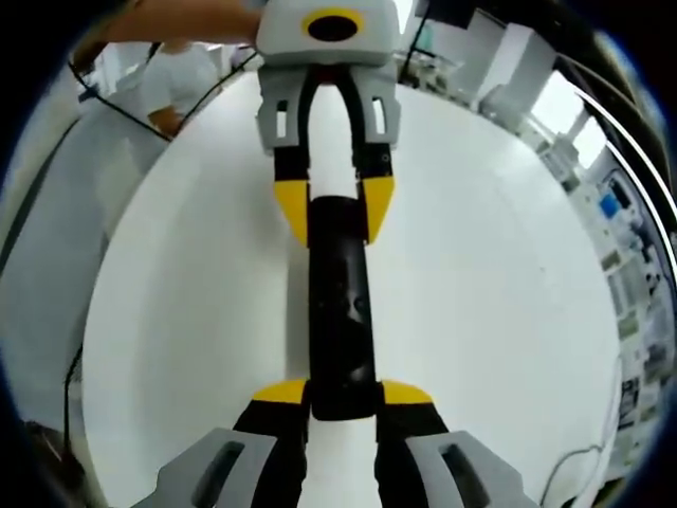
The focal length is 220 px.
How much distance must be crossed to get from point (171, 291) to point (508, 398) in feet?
1.16

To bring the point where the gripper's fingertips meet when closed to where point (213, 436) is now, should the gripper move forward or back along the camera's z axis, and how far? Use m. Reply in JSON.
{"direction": "back", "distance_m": 0.079}

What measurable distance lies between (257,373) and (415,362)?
12.7 centimetres

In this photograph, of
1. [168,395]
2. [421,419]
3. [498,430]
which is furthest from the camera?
[498,430]

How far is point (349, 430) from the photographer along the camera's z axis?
13.9 cm

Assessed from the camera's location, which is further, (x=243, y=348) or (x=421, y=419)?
(x=243, y=348)

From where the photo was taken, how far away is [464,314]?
19.7 cm

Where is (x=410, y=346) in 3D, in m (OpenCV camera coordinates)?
(0.060, 0.064, 0.176)

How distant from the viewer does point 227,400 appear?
0.13m

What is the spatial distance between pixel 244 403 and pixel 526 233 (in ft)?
1.46

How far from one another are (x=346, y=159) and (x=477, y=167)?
0.878 ft

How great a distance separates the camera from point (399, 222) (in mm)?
234

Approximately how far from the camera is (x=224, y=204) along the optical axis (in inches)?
8.24

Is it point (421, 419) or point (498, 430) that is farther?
point (498, 430)

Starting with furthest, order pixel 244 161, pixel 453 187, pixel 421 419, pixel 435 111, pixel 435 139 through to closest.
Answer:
pixel 435 111 → pixel 435 139 → pixel 453 187 → pixel 244 161 → pixel 421 419

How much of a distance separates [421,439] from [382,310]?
0.447 feet

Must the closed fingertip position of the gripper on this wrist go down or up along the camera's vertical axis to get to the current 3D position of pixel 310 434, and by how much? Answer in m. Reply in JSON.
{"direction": "down", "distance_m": 0.066}

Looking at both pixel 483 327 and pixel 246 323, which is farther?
pixel 483 327

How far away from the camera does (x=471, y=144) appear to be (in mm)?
388

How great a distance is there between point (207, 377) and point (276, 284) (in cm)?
9.7

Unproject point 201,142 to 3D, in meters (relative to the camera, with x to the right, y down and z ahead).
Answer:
(-0.215, -0.200, 0.257)

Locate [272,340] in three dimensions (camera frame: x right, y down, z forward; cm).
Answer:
(-5.2, 5.3, 16.1)

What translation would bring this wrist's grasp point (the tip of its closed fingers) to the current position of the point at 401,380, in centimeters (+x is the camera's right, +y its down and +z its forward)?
(3.9, 3.4, 3.4)

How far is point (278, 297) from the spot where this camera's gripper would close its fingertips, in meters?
0.09

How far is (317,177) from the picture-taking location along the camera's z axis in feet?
0.81

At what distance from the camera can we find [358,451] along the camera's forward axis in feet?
0.43

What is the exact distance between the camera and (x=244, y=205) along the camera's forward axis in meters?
0.21
